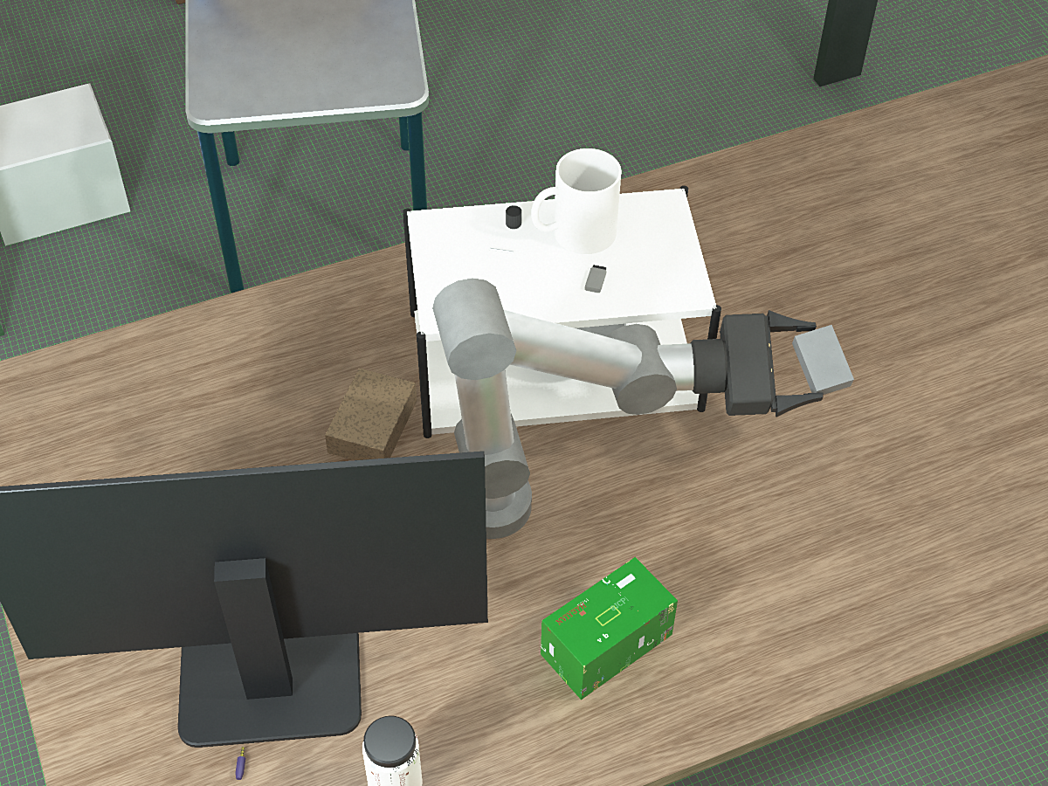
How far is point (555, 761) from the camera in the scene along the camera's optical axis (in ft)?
6.069

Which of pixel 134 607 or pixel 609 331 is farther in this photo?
pixel 609 331

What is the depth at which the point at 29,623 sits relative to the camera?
1.755 m

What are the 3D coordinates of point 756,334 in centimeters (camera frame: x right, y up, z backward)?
(29.7, 7.4, -198.3)

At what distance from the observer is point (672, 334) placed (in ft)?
7.399

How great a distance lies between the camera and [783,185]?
2.471 m

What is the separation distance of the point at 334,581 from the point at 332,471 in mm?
210

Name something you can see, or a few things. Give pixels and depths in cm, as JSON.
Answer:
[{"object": "jar", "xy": [391, 753], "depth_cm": 172.0}, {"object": "plug", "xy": [240, 765], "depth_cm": 183.3}]

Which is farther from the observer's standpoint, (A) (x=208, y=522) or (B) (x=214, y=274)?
(B) (x=214, y=274)

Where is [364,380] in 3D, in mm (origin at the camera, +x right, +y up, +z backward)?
(-222, 18, -2160)

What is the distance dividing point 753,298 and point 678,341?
0.511 feet

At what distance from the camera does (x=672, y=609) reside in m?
1.901

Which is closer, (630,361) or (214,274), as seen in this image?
(630,361)

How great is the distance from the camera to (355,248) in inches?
126.68

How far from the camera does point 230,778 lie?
6.015 feet

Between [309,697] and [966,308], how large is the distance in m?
1.126

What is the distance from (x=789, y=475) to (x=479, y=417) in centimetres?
48.9

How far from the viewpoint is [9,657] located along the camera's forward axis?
261.5 cm
